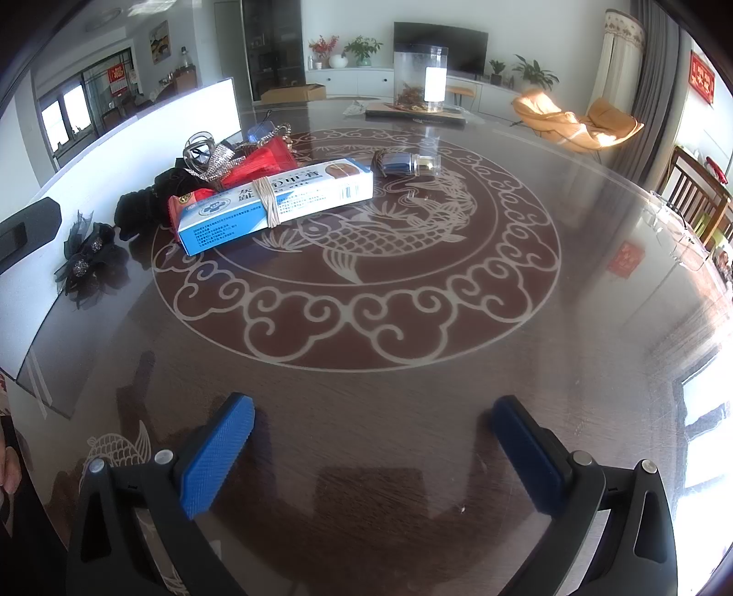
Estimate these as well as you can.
What's the depth of the point at (171,309) in this frame?
[1] 0.321 metres
[2] 0.146 metres
=> 2
Could you estimate how far the point at (473,256) is from the camera?
[1] 0.299 metres
[2] 0.171 metres
=> 2
Which lies at a shorter distance from the camera: the point at (403,169) or the point at (537,107)?
[1] the point at (403,169)
[2] the point at (537,107)
=> 1
